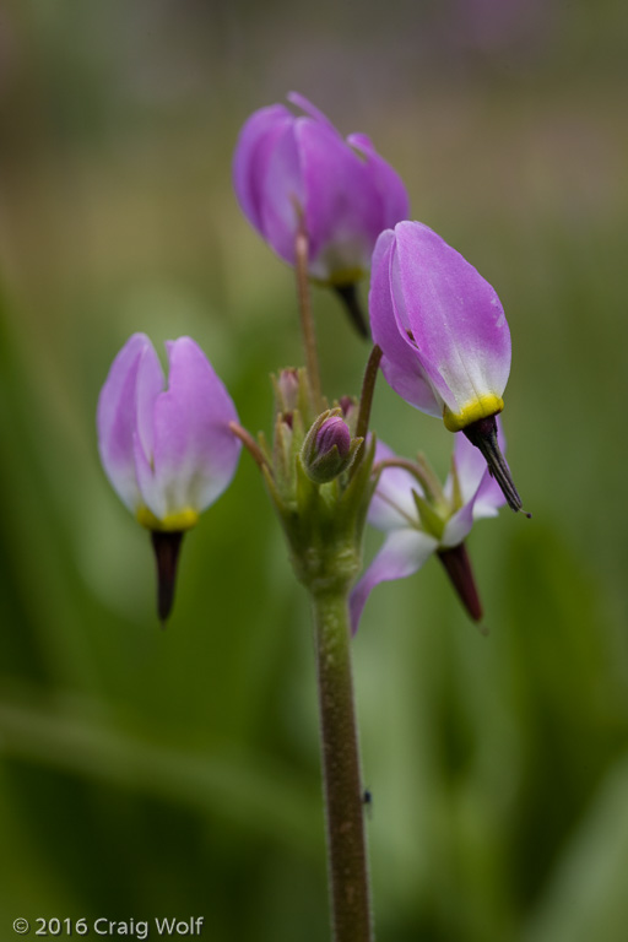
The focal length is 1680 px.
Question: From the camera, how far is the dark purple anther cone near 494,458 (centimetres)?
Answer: ~11.6cm.

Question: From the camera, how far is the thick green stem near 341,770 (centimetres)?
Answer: ~12.5cm.

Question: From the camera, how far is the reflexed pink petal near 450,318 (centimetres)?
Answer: ~11.6cm.

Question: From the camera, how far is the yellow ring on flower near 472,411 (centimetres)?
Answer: ~11.7cm.

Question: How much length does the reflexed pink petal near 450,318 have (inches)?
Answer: ~0.5in.

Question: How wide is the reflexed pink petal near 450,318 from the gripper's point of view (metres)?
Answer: ~0.006m.

